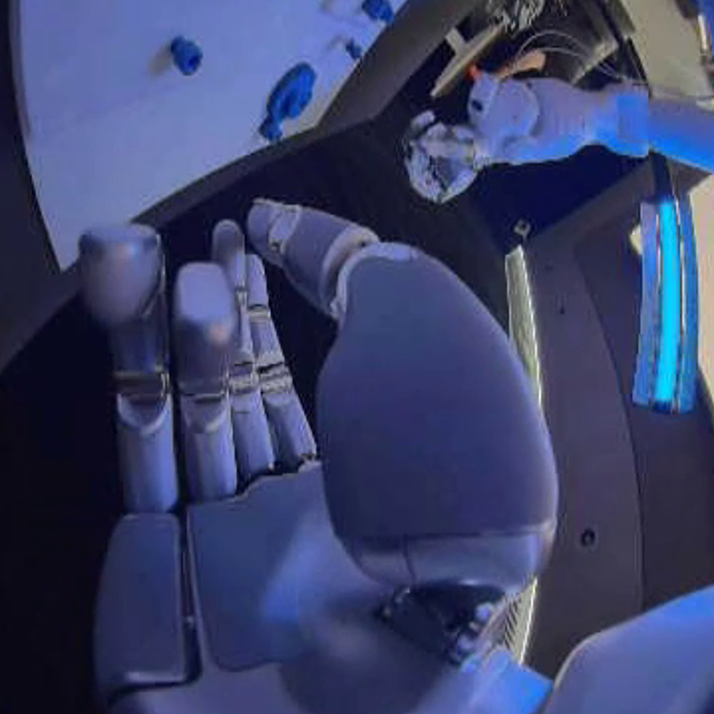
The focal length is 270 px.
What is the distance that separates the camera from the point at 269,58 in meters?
0.155

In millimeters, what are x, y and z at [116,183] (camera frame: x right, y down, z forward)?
(-166, -92, 120)

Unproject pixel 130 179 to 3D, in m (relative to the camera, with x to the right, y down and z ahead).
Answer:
(-0.164, -0.100, 0.132)

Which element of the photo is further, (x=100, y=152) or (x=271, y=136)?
(x=271, y=136)

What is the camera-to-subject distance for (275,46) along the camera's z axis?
0.147 metres

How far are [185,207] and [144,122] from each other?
0.162m

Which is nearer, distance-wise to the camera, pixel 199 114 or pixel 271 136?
pixel 199 114

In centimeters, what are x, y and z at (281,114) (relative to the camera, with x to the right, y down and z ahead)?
(-7.6, -20.4, 22.6)

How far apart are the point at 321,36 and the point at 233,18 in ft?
0.405

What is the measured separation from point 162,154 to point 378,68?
41.8 cm

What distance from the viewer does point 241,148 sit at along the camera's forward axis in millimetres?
242

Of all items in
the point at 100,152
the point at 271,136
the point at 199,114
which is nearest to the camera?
the point at 100,152

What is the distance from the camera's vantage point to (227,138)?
0.205m

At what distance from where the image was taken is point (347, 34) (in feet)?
0.665

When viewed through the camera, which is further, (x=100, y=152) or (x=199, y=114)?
(x=199, y=114)

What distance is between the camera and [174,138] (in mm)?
141

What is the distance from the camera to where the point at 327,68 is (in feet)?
0.794

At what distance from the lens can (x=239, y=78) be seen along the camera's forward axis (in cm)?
14.8

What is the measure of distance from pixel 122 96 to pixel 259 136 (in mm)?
204

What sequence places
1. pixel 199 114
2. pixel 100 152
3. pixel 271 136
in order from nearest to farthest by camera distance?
pixel 100 152 < pixel 199 114 < pixel 271 136

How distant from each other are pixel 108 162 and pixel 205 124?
0.294ft

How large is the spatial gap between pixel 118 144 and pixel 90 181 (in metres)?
0.027

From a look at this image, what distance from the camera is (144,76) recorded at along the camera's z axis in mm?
78
